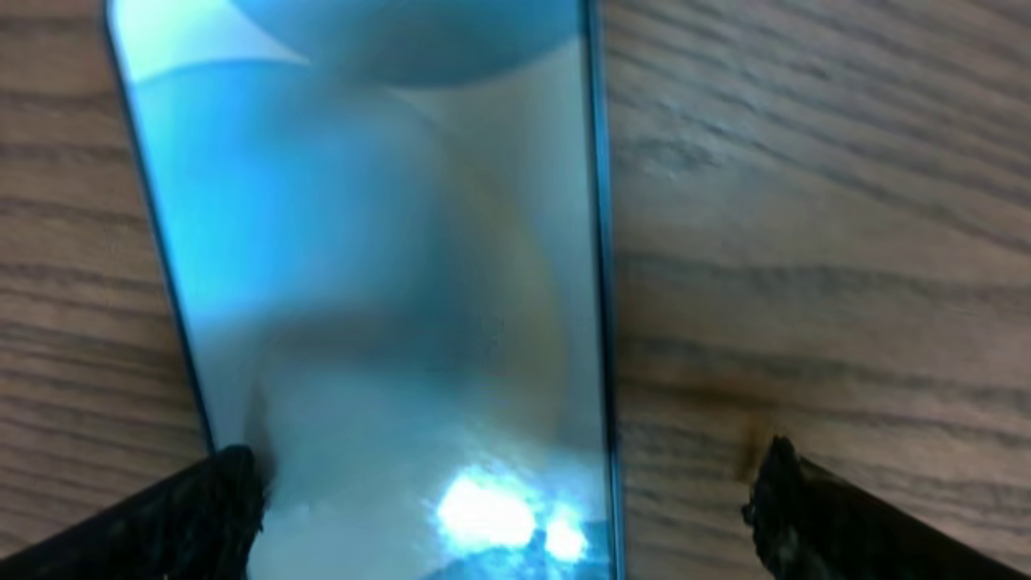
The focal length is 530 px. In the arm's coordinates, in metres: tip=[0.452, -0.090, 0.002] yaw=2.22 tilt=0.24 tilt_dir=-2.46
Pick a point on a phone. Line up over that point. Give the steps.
Phone: pixel (371, 131)
Where the gripper would land: (511, 477)
Gap right in the image ≈ -0.023 m
Gap up in the image ≈ 0.060 m
Image right, in the arm's axes = (cos(yaw), sin(yaw)) = (cos(2.22), sin(2.22)) = (-0.605, 0.797)
Image up, in the arm's axes = (-sin(yaw), cos(yaw)) = (-0.797, -0.605)
Move = gap right × image right + gap up × image up = -0.023 × (-0.605, 0.797) + 0.060 × (-0.797, -0.605) = (-0.034, -0.055) m
New position = tip + move = (0.452, -0.090) + (-0.034, -0.055) = (0.418, -0.145) m
Length of the move = √((-0.034)² + (-0.055)²) = 0.065 m
Lined up before moving (within 0.02 m)? 0.065 ≥ 0.02, so no
